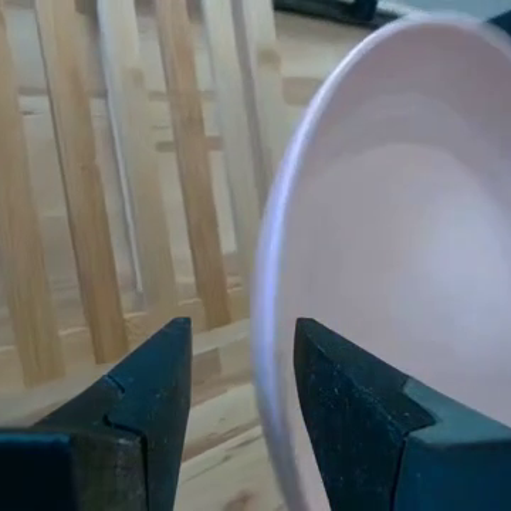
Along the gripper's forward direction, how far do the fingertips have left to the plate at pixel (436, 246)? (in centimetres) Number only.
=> 7.4
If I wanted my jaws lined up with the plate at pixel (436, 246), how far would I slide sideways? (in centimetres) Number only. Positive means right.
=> +7.9
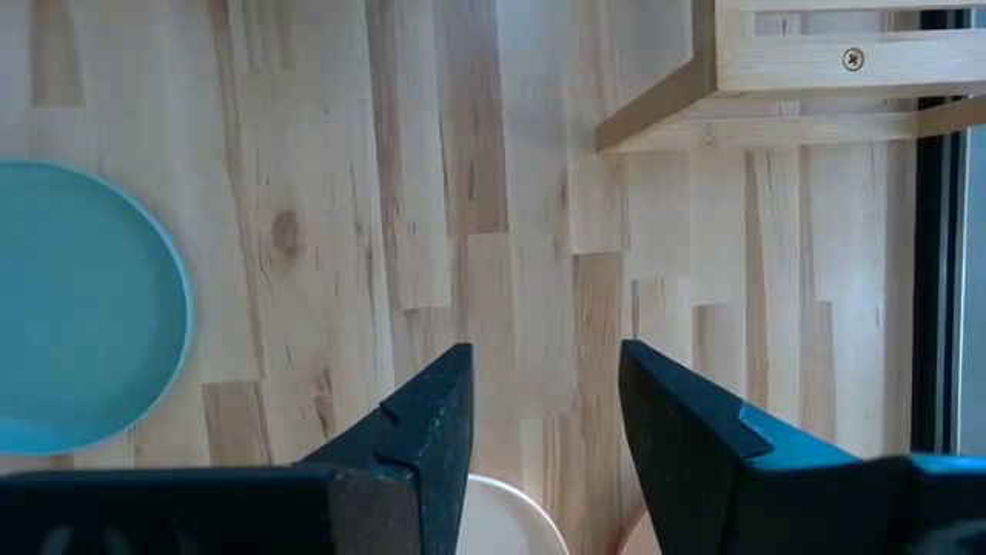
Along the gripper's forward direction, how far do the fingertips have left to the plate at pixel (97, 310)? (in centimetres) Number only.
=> 20.5
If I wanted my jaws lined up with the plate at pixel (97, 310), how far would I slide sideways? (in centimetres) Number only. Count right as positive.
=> -28.2
